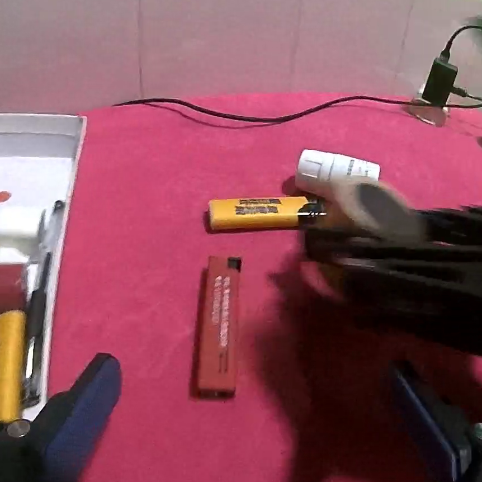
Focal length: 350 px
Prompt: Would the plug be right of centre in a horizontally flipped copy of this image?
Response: no

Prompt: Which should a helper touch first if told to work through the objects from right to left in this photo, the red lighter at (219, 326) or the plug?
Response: the plug

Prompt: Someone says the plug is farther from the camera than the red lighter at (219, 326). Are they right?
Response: yes

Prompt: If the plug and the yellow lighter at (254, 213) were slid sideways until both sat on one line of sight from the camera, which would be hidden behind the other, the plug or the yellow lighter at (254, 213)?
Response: the plug

